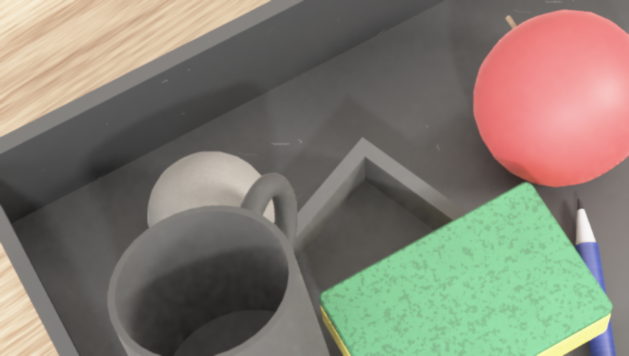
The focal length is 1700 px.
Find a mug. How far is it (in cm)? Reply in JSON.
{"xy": [217, 282], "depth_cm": 71.8}
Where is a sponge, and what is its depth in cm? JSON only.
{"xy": [473, 290], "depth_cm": 71.1}
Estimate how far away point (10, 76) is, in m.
0.82
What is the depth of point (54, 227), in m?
0.79
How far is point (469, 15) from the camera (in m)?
0.83
